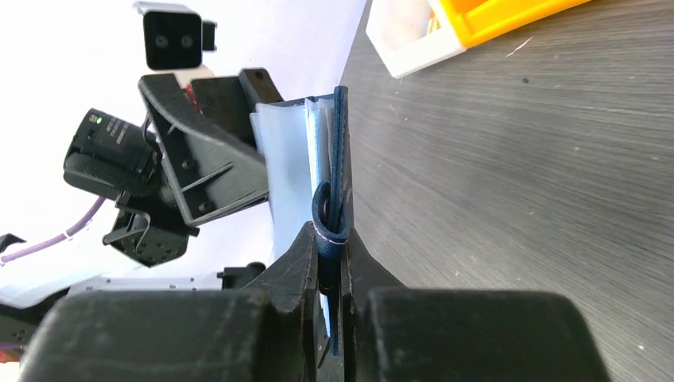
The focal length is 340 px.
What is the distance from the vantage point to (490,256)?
276mm

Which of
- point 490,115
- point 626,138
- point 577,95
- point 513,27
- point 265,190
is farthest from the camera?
point 490,115

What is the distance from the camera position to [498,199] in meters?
0.280

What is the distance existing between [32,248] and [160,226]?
0.588 feet

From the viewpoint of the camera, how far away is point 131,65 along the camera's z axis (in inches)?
24.28

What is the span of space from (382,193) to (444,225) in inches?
5.07

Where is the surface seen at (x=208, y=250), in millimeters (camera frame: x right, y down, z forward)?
(-305, 135, 801)

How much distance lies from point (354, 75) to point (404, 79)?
18.0 cm

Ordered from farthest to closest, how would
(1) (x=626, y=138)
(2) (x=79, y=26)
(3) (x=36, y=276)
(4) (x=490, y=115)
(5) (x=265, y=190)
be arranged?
(2) (x=79, y=26) → (3) (x=36, y=276) → (4) (x=490, y=115) → (1) (x=626, y=138) → (5) (x=265, y=190)

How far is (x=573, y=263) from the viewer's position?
21.7cm

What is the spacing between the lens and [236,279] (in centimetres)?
50.1

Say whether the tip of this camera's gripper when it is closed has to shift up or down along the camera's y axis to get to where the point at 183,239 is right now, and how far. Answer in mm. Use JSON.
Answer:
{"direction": "down", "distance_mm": 30}

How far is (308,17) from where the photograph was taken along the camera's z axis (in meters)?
0.679

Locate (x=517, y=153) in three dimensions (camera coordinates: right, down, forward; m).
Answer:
(0.143, -0.031, 0.273)

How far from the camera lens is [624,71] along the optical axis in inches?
8.43

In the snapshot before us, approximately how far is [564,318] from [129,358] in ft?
0.133

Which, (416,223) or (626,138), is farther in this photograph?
(416,223)

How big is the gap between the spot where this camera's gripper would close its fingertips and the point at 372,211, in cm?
31.6

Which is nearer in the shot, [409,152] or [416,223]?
[416,223]

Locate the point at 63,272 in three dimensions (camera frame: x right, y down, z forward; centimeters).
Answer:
(-29.4, 8.6, 36.3)

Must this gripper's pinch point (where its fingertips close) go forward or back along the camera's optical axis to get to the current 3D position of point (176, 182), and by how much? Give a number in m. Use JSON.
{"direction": "forward", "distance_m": 0.065}

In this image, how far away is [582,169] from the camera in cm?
22.5

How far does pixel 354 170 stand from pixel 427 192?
0.191 metres

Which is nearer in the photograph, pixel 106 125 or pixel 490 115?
pixel 106 125

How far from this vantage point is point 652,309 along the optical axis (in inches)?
7.00

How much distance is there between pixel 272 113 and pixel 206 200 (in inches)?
3.46

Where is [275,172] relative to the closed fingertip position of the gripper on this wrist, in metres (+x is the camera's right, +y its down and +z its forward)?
(-0.028, -0.027, 0.019)
